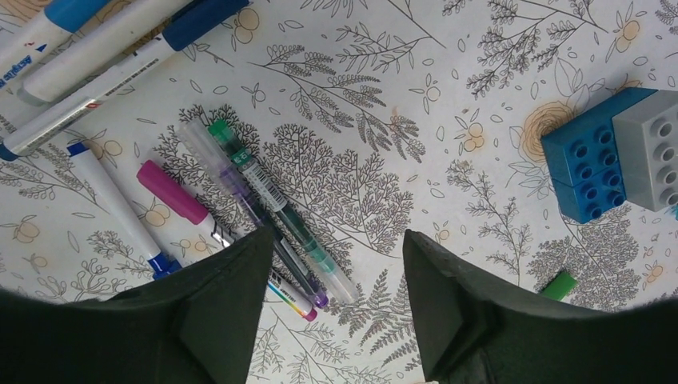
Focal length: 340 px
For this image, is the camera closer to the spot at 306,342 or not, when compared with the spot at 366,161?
No.
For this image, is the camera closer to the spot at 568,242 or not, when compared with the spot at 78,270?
No.
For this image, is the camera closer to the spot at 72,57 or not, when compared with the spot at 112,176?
Yes.
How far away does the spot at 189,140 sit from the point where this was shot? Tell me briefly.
I'd say 17.6cm.
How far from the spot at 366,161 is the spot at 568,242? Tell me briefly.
It's about 17.3cm.
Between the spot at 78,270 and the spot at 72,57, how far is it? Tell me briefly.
Straight line: 12.2cm.
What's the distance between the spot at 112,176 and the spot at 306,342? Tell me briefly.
It comes to 16.7cm.
